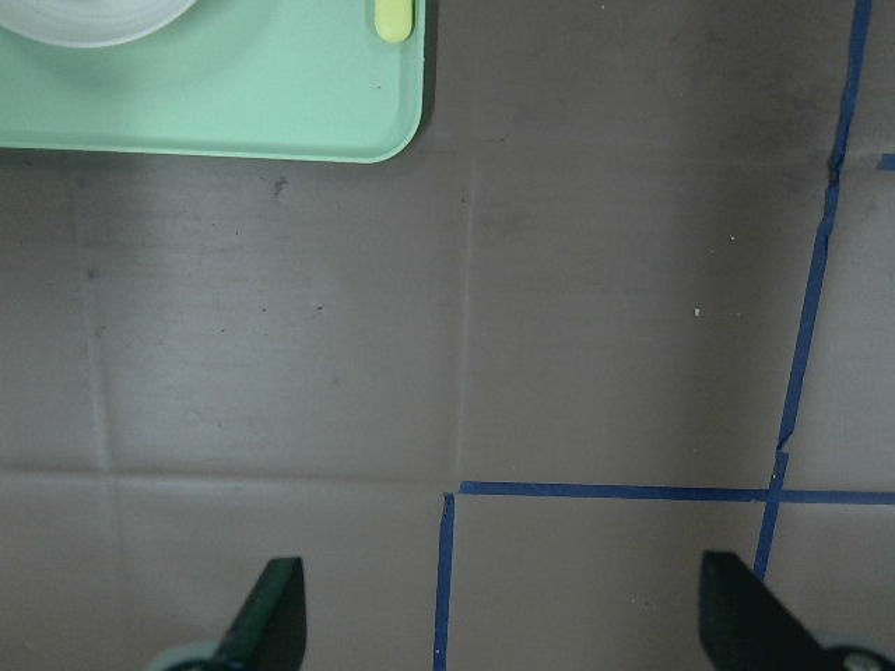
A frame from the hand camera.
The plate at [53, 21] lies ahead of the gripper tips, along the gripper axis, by 24.2 cm.
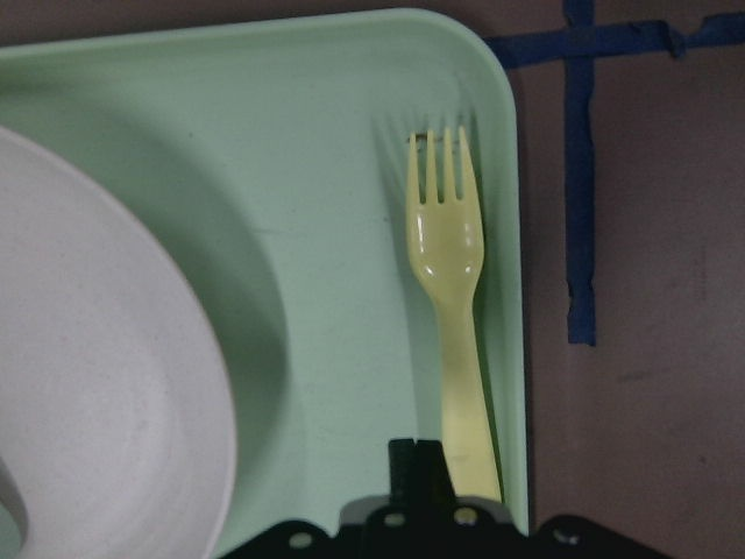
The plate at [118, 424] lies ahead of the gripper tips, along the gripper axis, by 3.0 cm.
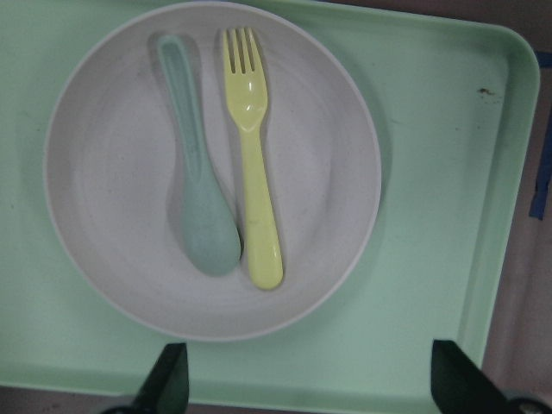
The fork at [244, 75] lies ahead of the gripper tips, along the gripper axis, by 9.5 cm.
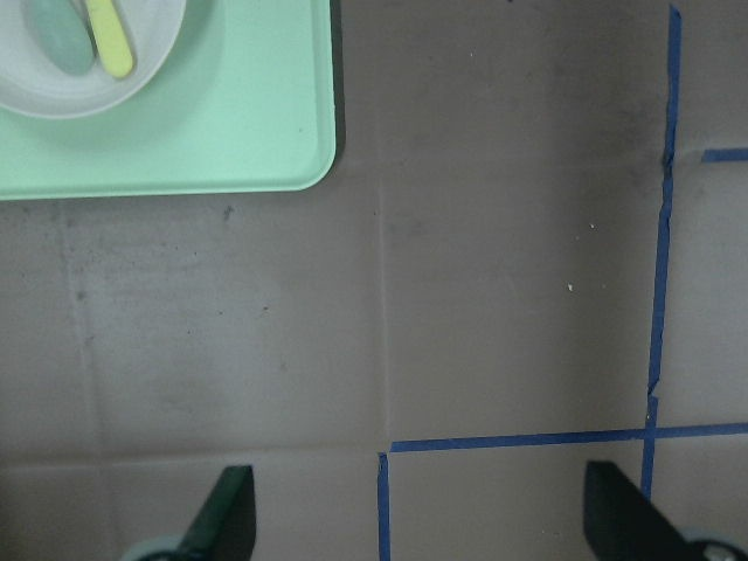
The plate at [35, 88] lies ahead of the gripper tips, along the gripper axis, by 26.0 cm.
